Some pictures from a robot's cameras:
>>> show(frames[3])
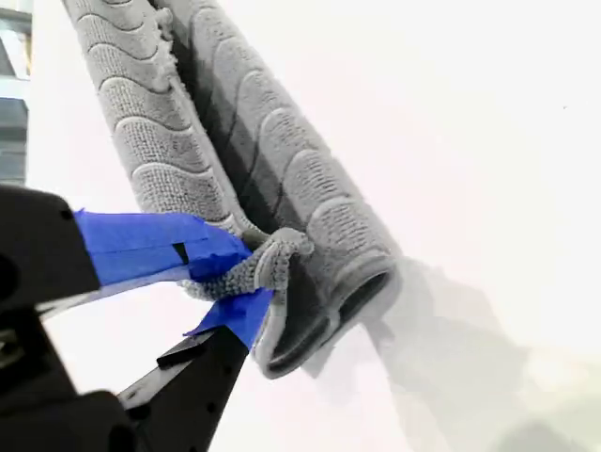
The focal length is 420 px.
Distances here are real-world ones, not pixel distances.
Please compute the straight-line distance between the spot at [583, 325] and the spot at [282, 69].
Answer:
5.7 inches
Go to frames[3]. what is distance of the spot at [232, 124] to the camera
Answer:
7.4 inches
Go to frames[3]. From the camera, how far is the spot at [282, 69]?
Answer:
7.2 inches
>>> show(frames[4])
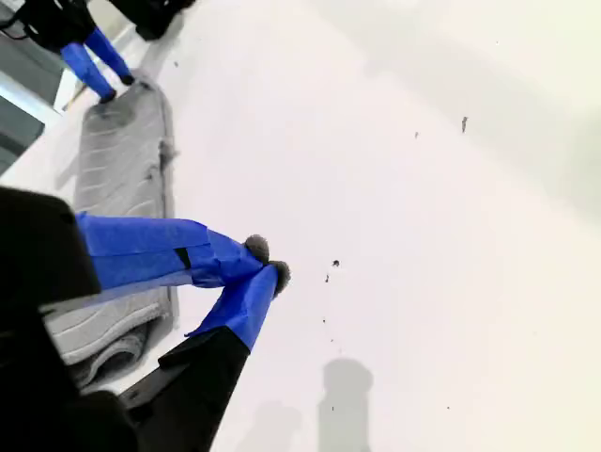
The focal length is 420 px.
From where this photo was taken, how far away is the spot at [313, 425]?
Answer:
6.6 inches
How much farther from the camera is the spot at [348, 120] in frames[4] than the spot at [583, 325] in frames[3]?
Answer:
4.4 inches
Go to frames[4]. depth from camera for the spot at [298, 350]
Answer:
7.4 inches
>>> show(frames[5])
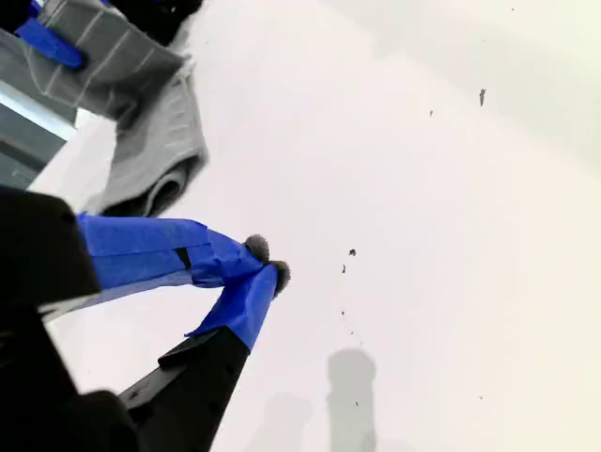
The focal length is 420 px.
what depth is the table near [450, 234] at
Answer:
5.3 inches
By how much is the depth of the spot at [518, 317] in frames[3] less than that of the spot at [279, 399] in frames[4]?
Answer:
2.1 inches
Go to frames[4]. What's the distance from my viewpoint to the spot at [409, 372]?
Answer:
6.2 inches
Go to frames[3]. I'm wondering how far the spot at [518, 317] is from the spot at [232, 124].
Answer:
5.3 inches
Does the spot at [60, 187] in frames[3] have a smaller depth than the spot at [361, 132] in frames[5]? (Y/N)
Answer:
N
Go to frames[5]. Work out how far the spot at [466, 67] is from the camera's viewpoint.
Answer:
6.2 inches
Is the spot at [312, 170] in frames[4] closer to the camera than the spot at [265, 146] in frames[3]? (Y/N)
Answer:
N
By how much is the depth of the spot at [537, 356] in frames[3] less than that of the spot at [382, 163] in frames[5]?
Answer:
1.6 inches
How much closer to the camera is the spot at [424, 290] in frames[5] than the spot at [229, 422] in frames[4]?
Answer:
2.3 inches
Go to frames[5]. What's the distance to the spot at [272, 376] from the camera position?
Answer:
6.3 inches
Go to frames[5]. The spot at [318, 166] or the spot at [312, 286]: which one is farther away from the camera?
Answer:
The spot at [318, 166]
